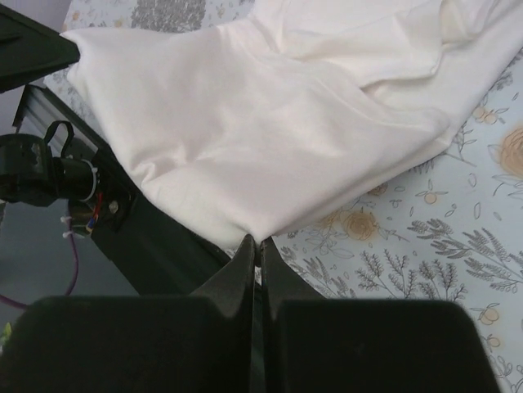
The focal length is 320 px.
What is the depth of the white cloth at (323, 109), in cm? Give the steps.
Physical size ≈ 28.9 cm
Edge pixels: (110, 145), (492, 82)
Apparent size = sqrt((492 - 110)^2 + (145 - 82)^2) = 387 px
Distance = focal length * physical size / apparent size = 320 * 28.9 / 387 = 23.9 cm
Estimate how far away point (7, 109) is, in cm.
64.0
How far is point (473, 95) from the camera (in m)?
0.257
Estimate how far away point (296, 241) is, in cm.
33.0
